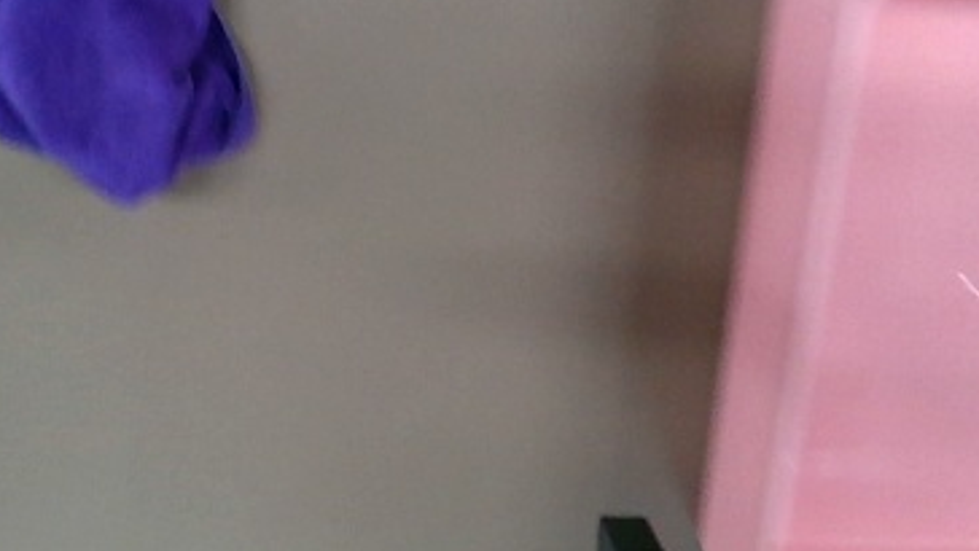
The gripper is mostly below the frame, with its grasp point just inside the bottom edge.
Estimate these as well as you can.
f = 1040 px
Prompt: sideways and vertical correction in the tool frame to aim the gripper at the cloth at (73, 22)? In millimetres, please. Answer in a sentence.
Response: The sideways and vertical offset from the gripper's axis to the cloth at (73, 22) is 110 mm to the left and 84 mm up.

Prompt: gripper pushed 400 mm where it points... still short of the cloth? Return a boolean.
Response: False

